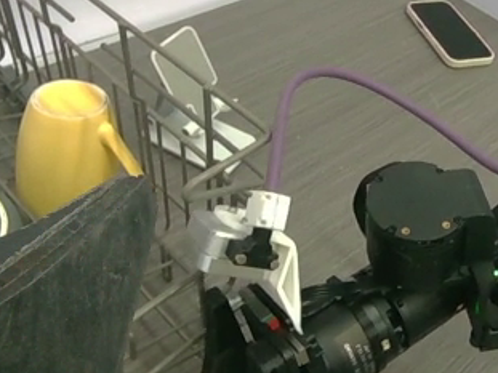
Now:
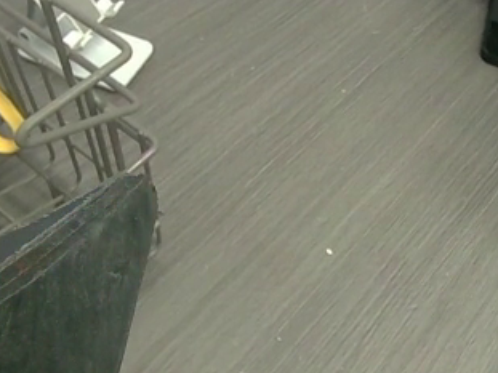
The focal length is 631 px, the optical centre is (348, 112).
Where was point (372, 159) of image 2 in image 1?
hidden
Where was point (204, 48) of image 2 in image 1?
[300, 146]
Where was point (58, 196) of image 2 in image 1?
[166, 261]
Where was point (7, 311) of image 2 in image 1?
on the gripper
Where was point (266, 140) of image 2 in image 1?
[350, 233]
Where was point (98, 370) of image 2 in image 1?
on the gripper
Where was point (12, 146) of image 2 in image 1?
hidden
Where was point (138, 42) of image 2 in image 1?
[244, 135]
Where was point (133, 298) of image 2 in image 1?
on the gripper
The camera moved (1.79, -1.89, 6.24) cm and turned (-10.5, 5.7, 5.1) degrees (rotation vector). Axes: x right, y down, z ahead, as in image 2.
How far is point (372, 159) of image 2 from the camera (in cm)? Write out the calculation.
Same point in image 1: hidden, so can't triangulate
Depth ≈ 56.5 cm
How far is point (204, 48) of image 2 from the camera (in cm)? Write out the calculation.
Same point in image 1: (300, 146)
Lens distortion: small
Without the rotation = (300, 146) rotated by (10.5, -5.7, -5.1) degrees = (234, 37)
Parallax in x = 234 - 204 = 30 px
Pixels from centre = 234 - 348 = -114 px
Depth = (focal length · move right - pixels from centre · move ahead) / parallax = (631 · 1.79 - (-114) · 6.24) / 30 = (1129.49 - (-711.36)) / 30 = 1840.85 / 30 = 61.4 cm
